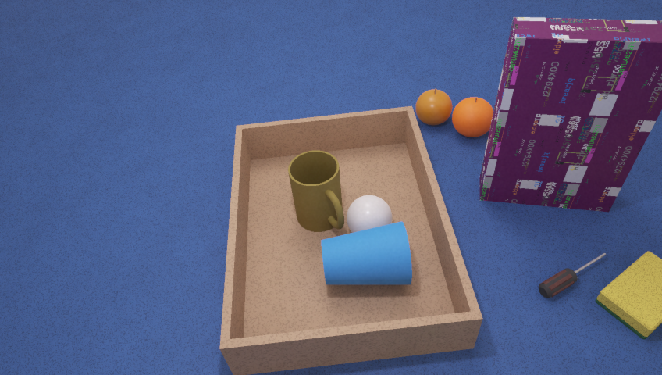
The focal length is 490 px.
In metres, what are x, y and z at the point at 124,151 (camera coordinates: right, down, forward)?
(-0.387, -0.067, 0.921)

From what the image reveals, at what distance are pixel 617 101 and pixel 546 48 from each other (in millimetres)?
120

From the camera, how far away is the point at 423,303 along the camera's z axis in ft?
2.152

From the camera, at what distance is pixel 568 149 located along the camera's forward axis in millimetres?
672

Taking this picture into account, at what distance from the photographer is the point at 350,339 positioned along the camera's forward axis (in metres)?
0.565

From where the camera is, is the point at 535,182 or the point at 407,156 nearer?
the point at 535,182

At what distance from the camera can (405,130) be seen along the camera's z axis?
0.857 metres

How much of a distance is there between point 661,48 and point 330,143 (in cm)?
49.2

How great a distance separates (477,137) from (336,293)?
1.315ft

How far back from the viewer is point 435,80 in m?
1.006

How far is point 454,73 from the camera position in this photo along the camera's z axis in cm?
101.8

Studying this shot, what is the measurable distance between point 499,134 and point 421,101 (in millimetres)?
231

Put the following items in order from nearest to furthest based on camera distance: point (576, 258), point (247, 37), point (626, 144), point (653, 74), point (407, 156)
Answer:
point (653, 74), point (626, 144), point (576, 258), point (407, 156), point (247, 37)

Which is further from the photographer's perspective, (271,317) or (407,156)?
(407,156)

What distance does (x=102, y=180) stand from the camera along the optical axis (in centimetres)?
87.2

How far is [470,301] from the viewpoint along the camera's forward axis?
1.882 ft

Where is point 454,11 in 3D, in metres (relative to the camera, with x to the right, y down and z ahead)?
(0.302, -0.430, 1.198)
